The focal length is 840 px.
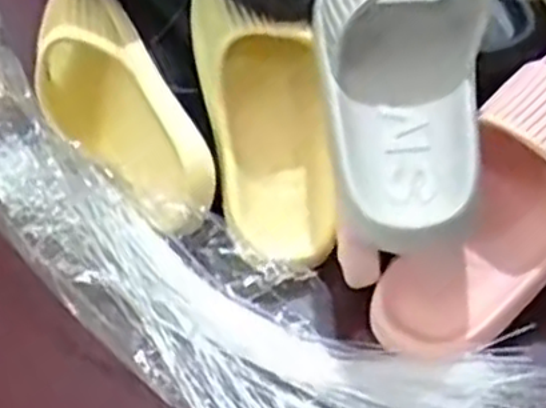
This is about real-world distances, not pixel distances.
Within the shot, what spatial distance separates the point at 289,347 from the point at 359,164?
12.5cm

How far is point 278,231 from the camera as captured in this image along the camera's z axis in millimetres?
576

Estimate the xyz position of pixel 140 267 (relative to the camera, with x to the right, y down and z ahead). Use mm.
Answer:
(-90, 44, 575)

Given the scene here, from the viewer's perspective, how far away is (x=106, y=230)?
0.59 m

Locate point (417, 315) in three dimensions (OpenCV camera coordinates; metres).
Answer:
(0.092, 0.071, 0.531)

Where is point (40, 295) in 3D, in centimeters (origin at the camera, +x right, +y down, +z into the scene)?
(-16.2, 6.4, 58.7)

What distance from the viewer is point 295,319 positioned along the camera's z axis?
1.830 ft

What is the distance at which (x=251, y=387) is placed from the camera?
51.9 centimetres

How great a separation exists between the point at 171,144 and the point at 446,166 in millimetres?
195

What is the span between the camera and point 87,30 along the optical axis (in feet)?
2.04

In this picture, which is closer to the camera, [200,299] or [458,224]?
[458,224]

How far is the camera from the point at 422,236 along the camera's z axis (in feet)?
1.60

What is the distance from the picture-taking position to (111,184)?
58.9cm

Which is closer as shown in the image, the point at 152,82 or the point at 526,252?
the point at 526,252

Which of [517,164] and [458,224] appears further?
[517,164]

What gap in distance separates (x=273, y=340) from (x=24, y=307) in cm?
17.9

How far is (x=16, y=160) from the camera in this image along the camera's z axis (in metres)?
0.65

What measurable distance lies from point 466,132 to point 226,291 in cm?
18.7

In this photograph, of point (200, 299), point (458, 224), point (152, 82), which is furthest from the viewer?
point (152, 82)

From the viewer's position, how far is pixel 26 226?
62.5cm

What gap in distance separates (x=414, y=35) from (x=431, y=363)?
0.23 meters

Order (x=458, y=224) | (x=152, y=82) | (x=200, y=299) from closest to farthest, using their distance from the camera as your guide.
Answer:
(x=458, y=224) < (x=200, y=299) < (x=152, y=82)

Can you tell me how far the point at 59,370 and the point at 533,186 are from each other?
13.12 inches
